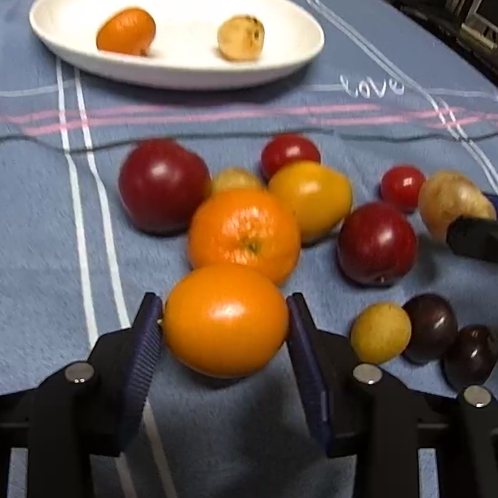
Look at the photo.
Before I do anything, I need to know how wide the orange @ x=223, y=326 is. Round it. ~0.04 m
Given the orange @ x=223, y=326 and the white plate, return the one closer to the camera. The orange
